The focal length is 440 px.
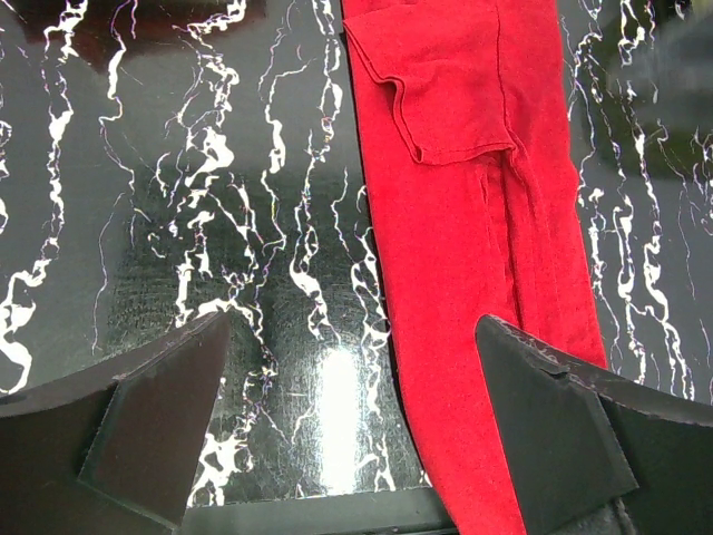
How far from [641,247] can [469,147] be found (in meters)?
0.23

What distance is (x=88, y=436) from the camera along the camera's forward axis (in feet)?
0.24

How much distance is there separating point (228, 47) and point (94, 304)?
261 mm

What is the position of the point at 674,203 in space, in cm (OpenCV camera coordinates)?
(37.5, -8.1, 50.8)

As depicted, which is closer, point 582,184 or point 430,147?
point 430,147

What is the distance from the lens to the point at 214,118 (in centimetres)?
38.8

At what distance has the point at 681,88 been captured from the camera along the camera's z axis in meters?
0.55

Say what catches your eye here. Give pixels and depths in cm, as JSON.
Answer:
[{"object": "shirt", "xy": [479, 223], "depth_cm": 42.2}]

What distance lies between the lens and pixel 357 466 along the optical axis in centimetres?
36.0

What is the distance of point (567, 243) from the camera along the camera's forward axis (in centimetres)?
43.9

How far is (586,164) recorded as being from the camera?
1.595 feet

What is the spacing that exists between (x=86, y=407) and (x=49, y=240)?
0.33m

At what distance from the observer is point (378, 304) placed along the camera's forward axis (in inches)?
15.44

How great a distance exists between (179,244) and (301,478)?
215 mm

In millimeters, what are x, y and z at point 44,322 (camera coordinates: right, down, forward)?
(-237, 38, 323)

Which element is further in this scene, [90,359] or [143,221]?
[143,221]

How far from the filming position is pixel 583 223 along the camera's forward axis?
468 millimetres

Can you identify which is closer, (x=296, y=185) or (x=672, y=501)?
(x=672, y=501)
